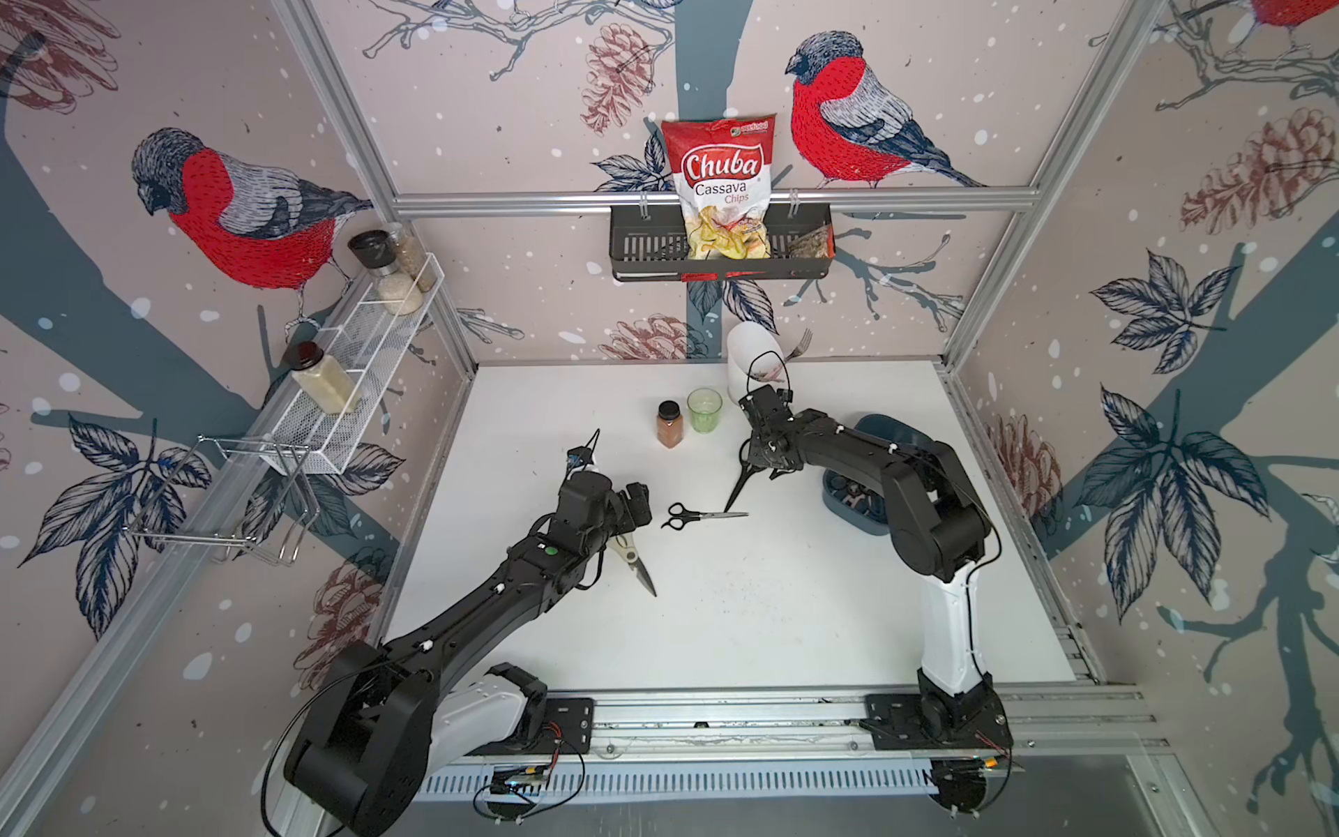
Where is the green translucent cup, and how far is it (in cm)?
(704, 404), 109.0 cm
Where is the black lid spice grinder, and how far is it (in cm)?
(376, 251), 78.7 cm
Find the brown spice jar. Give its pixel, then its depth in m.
(670, 418), 1.005 m
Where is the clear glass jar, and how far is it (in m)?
(411, 252), 0.863 m
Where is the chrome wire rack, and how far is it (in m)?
(263, 501), 0.700 m
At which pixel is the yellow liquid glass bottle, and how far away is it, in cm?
(323, 379), 67.3 cm
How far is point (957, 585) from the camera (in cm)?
57.5
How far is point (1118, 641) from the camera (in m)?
0.806
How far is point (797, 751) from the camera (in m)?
0.728
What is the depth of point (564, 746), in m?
0.727
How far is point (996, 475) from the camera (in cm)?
107.2
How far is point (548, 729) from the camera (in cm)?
74.0
